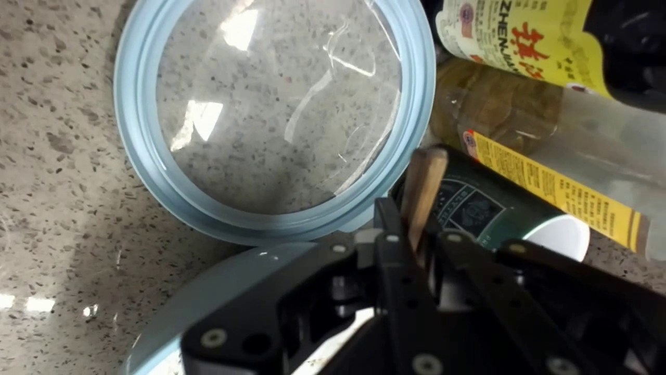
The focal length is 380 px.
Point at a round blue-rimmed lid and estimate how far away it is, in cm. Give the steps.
Location: (172, 173)
Opposite edges: (118, 122), (426, 122)
Span in the image = 426 − 118 = 308 px
Real span ≈ 19.0 cm
Depth = focal length × real span ÷ span in the image = 380 × 19.0 ÷ 308 = 23.4 cm
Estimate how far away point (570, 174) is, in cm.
18.3
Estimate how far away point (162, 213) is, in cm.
23.3
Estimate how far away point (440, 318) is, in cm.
8.6
